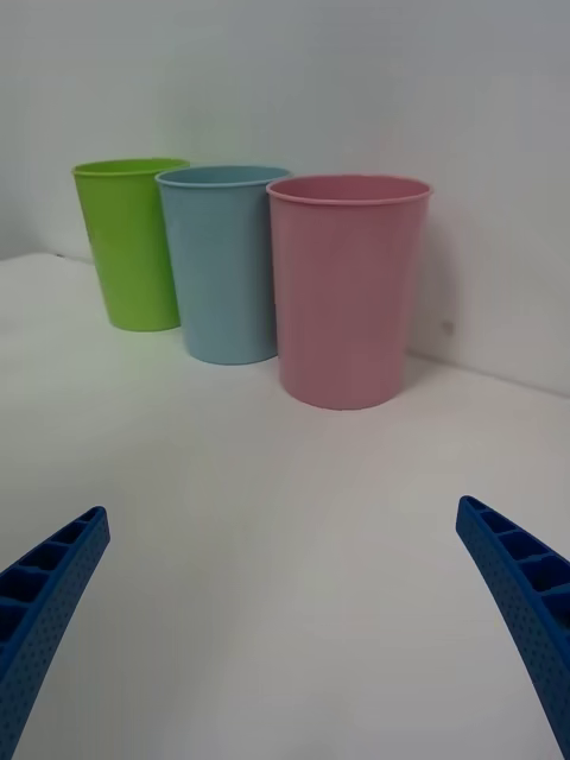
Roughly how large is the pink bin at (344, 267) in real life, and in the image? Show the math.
Physical span ≈ 26.4 cm
Edges: (350, 175), (350, 407)
Span in the image = 407 − 175 = 232 px
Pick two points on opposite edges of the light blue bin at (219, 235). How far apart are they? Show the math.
Physical span ≈ 26.1 cm
Edges: (216, 362), (223, 166)
Span in the image = √((223 − 216)² + (362 − 166)²) = 196 px
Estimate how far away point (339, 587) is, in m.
0.331
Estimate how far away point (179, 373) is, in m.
0.595
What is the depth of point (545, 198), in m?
0.464
